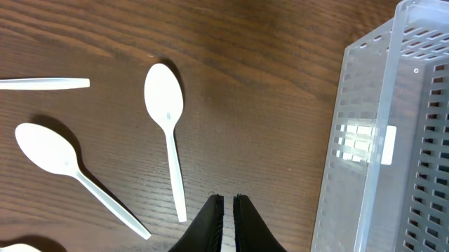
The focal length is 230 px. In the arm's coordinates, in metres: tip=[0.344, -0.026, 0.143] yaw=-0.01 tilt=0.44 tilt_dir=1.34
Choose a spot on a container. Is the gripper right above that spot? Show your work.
Container: pixel (382, 210)
Where the gripper would land: (210, 153)
Error right in the picture ≈ 0.205 m
Error up in the picture ≈ -0.069 m
Picture right, in the arm's axes = (cos(yaw), sin(yaw)) = (cos(-0.01), sin(-0.01)) = (1.000, -0.010)
Picture up, in the arm's axes = (-sin(yaw), cos(yaw)) = (0.010, 1.000)
Move = error right × picture right + error up × picture up = 0.205 × (1.000, -0.010) + (-0.069) × (0.010, 1.000) = (0.204, -0.071) m
Target = tip + move = (0.344, -0.026) + (0.204, -0.071) = (0.548, -0.097) m
Distance to move = √(0.204² + (-0.071)²) = 0.216 m
Lined up (within 0.02 m)? 0.216 ≥ 0.02, so no
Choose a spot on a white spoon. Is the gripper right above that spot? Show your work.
White spoon: pixel (47, 149)
Where the gripper would land: (210, 153)
Error right in the picture ≈ -0.162 m
Error up in the picture ≈ 0.004 m
Picture right, in the arm's axes = (cos(yaw), sin(yaw)) = (cos(-0.01), sin(-0.01)) = (1.000, -0.010)
Picture up, in the arm's axes = (-sin(yaw), cos(yaw)) = (0.010, 1.000)
Move = error right × picture right + error up × picture up = -0.162 × (1.000, -0.010) + 0.004 × (0.010, 1.000) = (-0.162, 0.006) m
Target = tip + move = (0.344, -0.026) + (-0.162, 0.006) = (0.182, -0.020) m
Distance to move = √((-0.162)² + 0.006²) = 0.162 m
Lined up (within 0.02 m)? 0.162 ≥ 0.02, so no
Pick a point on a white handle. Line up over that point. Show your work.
White handle: pixel (173, 162)
Where the gripper would land: (210, 153)
Error right in the picture ≈ -0.039 m
Error up in the picture ≈ -0.009 m
Picture right, in the arm's axes = (cos(yaw), sin(yaw)) = (cos(-0.01), sin(-0.01)) = (1.000, -0.010)
Picture up, in the arm's axes = (-sin(yaw), cos(yaw)) = (0.010, 1.000)
Move = error right × picture right + error up × picture up = -0.039 × (1.000, -0.010) + (-0.009) × (0.010, 1.000) = (-0.039, -0.009) m
Target = tip + move = (0.344, -0.026) + (-0.039, -0.009) = (0.305, -0.035) m
Distance to move = √((-0.039)² + (-0.009)²) = 0.040 m
Lined up to begin with (within 0.02 m)? 0.040 ≥ 0.02, so no
